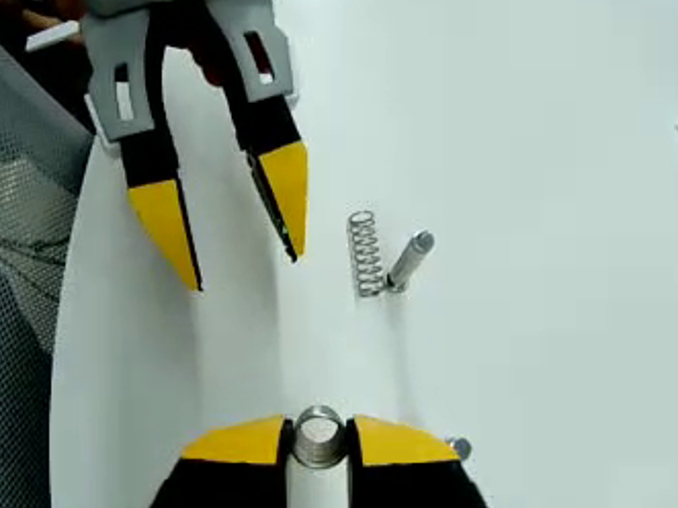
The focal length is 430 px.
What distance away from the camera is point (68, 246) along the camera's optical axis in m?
0.242

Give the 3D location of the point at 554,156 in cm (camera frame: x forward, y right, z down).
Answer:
(32.1, 17.9, -7.7)

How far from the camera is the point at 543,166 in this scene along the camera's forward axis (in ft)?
1.030

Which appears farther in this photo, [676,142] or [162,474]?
[676,142]

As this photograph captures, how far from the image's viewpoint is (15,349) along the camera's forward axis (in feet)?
0.684

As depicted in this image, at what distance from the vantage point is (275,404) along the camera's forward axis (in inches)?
8.72

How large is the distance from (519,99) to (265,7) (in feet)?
0.868

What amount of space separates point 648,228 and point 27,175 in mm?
484

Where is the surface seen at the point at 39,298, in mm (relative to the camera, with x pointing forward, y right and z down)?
(235, -196, 34)

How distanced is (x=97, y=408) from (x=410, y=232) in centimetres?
21.9

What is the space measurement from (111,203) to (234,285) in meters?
0.104

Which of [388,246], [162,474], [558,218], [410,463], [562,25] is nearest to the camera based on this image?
[410,463]

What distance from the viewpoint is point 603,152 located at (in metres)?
0.332

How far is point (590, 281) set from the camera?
277 mm

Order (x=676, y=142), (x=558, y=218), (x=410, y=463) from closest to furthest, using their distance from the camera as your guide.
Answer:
1. (x=410, y=463)
2. (x=558, y=218)
3. (x=676, y=142)

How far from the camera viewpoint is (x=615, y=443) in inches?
9.00

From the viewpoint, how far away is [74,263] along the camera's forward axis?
23.8 cm

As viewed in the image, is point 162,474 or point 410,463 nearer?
point 410,463

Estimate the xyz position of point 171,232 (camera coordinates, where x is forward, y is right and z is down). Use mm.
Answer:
(162, -66, -8)

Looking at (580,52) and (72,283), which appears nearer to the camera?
(72,283)

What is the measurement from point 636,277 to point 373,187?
22.1 centimetres

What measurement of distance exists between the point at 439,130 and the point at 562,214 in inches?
4.54

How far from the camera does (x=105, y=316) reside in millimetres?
228
